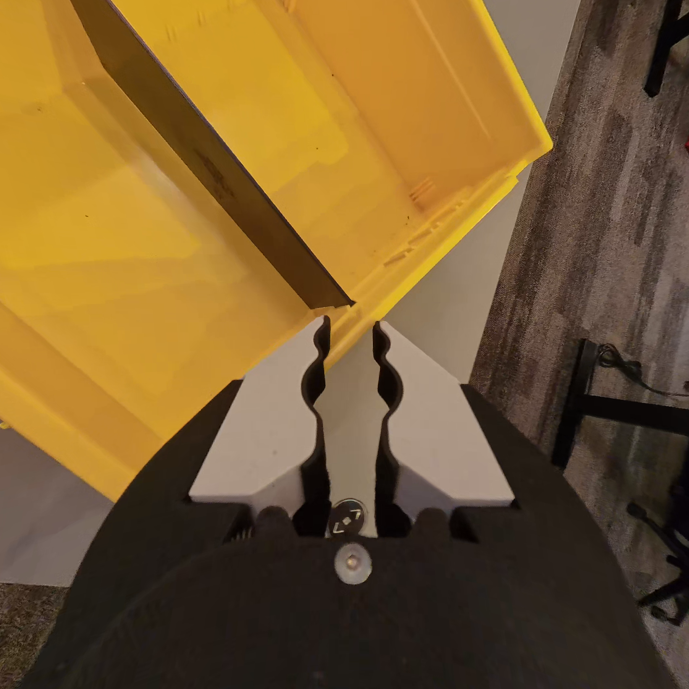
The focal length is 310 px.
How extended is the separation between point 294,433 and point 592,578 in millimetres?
63

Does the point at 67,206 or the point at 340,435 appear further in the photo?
the point at 340,435

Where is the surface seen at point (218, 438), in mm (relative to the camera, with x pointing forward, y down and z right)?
(76, 23, -31)

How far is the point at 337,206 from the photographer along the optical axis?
236mm

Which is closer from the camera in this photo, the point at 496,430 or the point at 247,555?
the point at 247,555

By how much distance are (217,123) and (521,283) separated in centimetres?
128.2

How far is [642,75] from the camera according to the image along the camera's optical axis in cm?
146.2

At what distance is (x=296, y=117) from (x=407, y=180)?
9.4 cm

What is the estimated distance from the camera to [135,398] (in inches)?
7.51

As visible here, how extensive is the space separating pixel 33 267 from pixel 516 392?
1.365 meters

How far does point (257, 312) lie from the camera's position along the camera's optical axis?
214 millimetres

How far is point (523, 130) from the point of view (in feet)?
0.587

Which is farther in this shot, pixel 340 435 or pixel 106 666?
pixel 340 435

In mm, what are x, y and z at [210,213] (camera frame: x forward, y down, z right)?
(204, -84, -86)

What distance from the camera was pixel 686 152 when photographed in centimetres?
159.1

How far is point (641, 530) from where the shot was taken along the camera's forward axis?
149.1 cm

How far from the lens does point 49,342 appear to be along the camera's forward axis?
0.176 m

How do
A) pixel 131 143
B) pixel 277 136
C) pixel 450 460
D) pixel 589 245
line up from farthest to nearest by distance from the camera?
pixel 589 245 → pixel 277 136 → pixel 131 143 → pixel 450 460

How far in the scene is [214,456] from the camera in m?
0.071

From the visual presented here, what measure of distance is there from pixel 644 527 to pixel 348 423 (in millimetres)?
2159

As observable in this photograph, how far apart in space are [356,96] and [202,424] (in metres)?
0.259

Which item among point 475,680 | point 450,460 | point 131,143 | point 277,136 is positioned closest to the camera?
point 475,680

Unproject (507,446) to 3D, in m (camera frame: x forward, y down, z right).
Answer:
(0.073, 0.025, 0.040)
